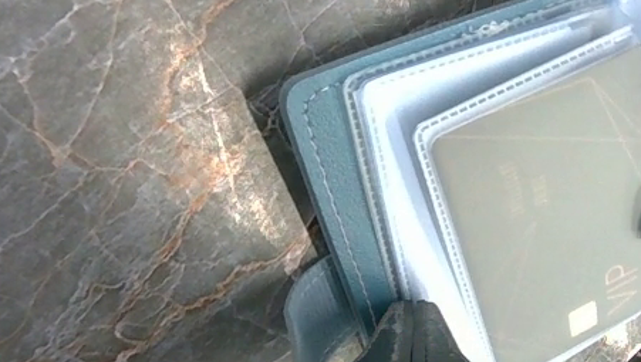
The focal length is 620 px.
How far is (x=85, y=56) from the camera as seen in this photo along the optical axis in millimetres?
111

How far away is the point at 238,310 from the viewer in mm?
131

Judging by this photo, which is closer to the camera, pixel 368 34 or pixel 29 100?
pixel 29 100

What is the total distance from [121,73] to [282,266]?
0.160ft

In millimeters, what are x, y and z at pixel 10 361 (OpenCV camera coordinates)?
(-53, 31, 113)

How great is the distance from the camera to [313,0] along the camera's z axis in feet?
0.421

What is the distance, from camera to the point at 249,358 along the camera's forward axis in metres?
0.134

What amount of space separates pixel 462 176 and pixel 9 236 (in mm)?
83

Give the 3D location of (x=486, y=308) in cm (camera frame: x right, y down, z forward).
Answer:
(4.0, 3.1, 14.3)

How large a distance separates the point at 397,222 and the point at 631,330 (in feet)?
0.417

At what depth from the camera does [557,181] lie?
13.3 cm

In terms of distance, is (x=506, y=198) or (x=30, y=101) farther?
(x=506, y=198)

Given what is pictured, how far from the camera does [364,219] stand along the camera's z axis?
128mm

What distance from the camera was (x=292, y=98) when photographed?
0.389 ft

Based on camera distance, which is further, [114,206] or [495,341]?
[495,341]

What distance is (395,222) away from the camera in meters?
0.128

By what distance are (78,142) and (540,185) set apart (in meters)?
0.092

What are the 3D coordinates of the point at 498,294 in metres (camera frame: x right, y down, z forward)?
(0.043, 0.027, 0.142)

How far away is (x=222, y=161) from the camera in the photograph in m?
0.125

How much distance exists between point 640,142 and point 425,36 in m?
0.058

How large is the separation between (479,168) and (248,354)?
64 millimetres
